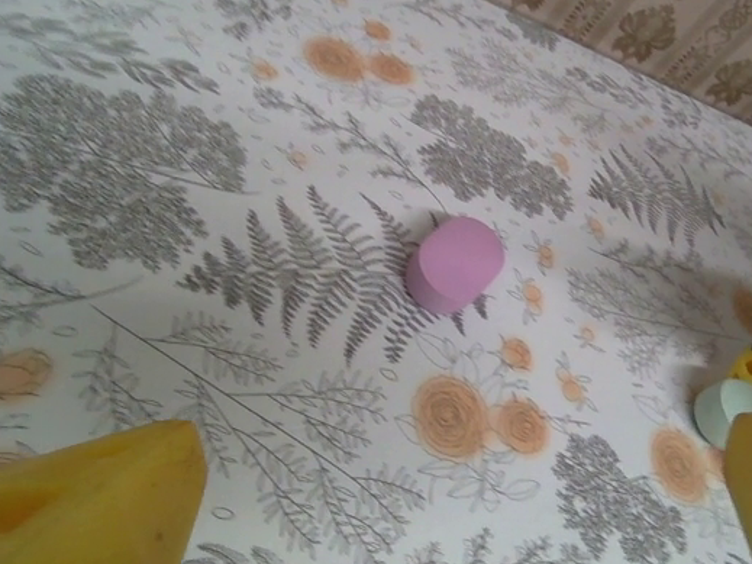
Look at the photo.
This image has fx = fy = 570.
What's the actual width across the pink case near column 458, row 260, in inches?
Somewhere near 1.6 inches.
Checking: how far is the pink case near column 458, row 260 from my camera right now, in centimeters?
29.5 centimeters or so.
